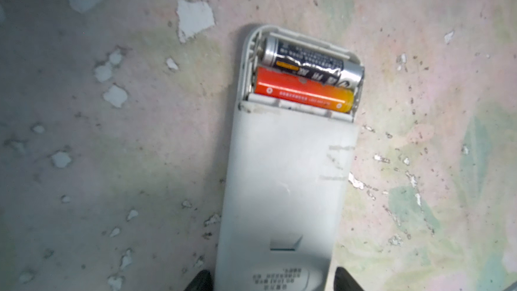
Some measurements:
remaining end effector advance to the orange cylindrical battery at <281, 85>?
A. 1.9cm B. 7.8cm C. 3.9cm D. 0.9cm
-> A
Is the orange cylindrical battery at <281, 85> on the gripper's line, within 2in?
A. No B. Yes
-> A
